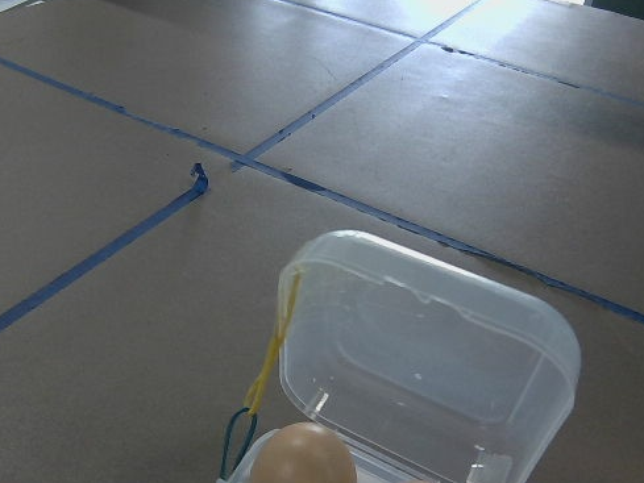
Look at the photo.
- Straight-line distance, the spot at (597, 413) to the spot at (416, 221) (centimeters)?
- About 19.4 cm
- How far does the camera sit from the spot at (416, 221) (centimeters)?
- About 47.9 cm
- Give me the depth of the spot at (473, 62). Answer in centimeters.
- About 78.4 cm
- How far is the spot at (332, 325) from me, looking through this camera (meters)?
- About 0.256 m
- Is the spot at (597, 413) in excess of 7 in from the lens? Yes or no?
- Yes
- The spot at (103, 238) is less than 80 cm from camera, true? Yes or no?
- Yes
